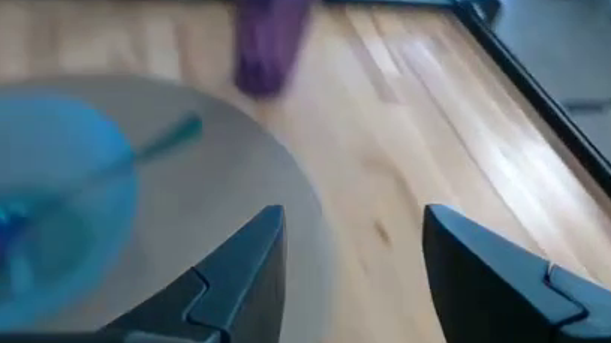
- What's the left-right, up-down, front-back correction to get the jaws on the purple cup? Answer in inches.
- left: 1.9 inches; up: 0.9 inches; forward: 13.9 inches
